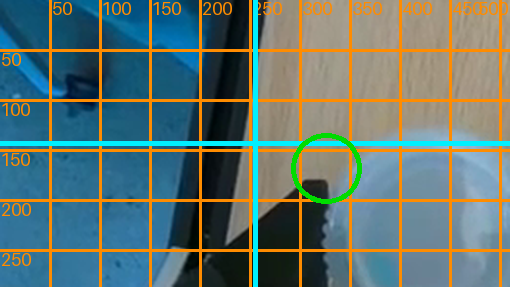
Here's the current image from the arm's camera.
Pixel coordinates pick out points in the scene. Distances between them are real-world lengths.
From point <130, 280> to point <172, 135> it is 9.8 in.
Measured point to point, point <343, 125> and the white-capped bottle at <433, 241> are 2.7 in apart.
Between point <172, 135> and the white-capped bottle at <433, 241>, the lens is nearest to the white-capped bottle at <433, 241>.
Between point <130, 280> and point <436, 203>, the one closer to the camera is point <436, 203>.
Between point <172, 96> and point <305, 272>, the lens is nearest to point <305, 272>.
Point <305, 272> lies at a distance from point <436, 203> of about 0.8 in.
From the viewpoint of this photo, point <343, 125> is 6.0 in away.
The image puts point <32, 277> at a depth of 46.2 in.
